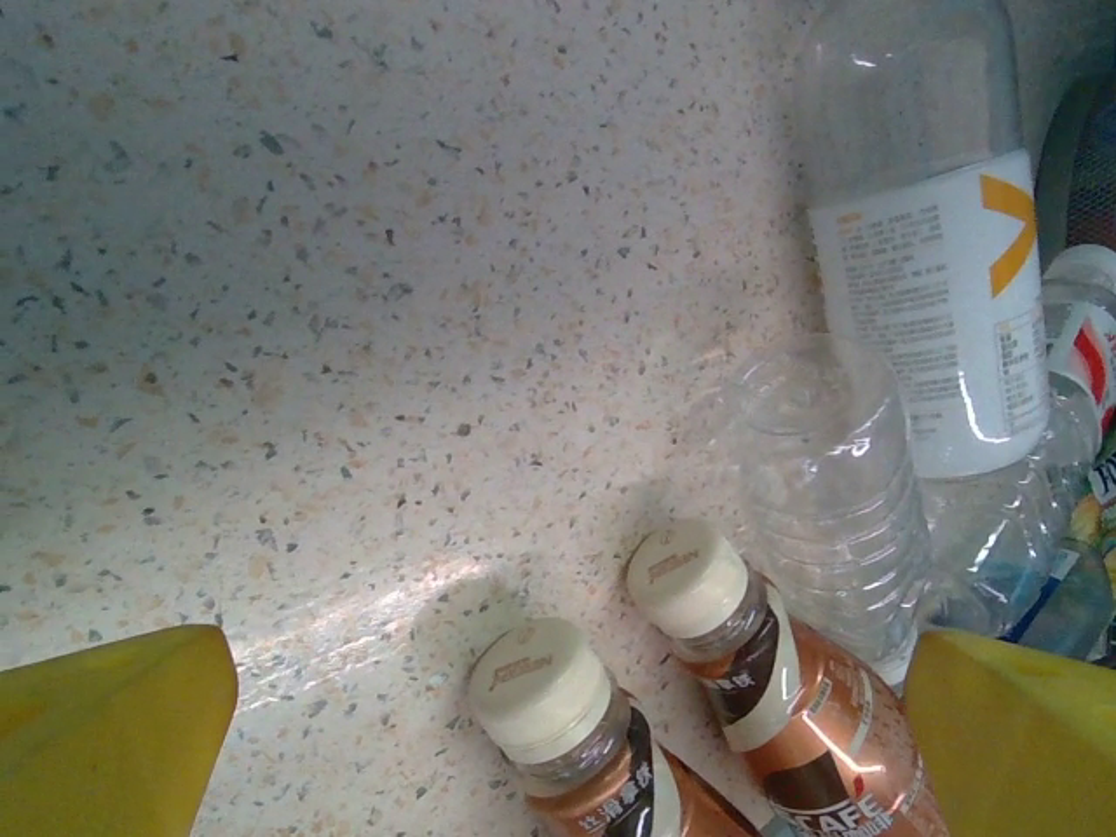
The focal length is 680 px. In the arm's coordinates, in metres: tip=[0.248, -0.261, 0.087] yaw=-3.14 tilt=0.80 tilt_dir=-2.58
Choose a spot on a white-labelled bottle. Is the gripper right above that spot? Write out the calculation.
White-labelled bottle: pixel (916, 161)
Going straight down, the gripper lands at: (346, 550)
Offset right in the picture ≈ 0.165 m
Offset up in the picture ≈ 0.104 m
Picture right, in the arm's axes = (cos(yaw), sin(yaw)) = (cos(-3.14), sin(-3.14)) = (-1.000, -0.002)
Picture up, in the arm's axes = (-sin(yaw), cos(yaw)) = (0.002, -1.000)
Move = offset right × picture right + offset up × picture up = 0.165 × (-1.000, -0.002) + 0.104 × (0.002, -1.000) = (-0.165, -0.104) m
Target = tip + move = (0.248, -0.261) + (-0.165, -0.104) = (0.083, -0.365) m
Distance to move = √((-0.165)² + (-0.104)²) = 0.195 m
Lined up (within 0.02 m)? 0.195 ≥ 0.02, so no
